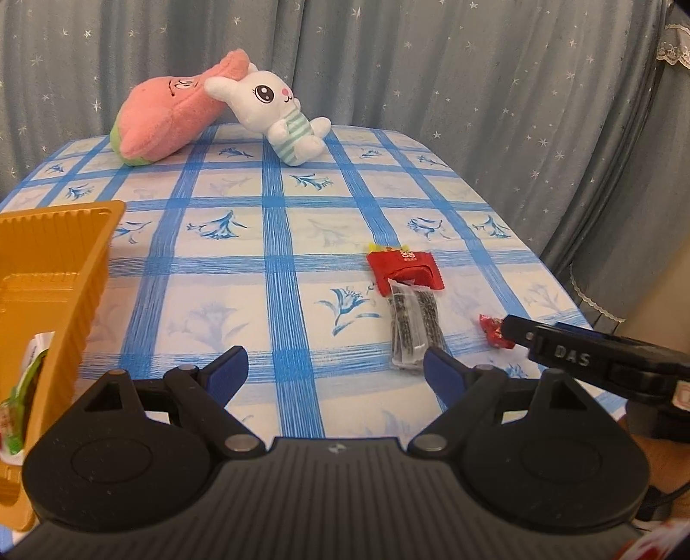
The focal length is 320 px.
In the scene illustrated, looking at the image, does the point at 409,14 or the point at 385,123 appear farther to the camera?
the point at 385,123

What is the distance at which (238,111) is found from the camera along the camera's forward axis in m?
0.372

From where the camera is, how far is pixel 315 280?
0.950ft

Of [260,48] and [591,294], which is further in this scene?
[591,294]

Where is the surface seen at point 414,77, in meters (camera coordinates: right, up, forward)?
(0.187, 0.463, 0.648)

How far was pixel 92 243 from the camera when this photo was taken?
23.5cm

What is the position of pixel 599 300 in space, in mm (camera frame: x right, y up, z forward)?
(1018, -106, 929)

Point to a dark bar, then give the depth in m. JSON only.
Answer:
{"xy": [414, 328], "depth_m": 0.239}

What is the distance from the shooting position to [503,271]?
13.50 inches

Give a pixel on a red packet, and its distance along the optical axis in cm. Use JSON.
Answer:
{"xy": [406, 269], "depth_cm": 28.4}

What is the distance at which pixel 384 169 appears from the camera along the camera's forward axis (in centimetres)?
49.3

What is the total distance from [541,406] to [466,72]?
0.815m

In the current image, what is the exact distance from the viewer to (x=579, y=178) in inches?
32.33

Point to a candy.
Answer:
[494, 331]

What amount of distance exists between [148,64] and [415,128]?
2.165 feet

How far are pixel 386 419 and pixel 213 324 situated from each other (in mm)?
147

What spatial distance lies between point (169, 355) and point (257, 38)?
56.8cm

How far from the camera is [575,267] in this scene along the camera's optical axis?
41.86 inches

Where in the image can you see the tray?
[73, 276]

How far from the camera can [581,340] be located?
142 mm

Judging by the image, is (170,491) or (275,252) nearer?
(170,491)
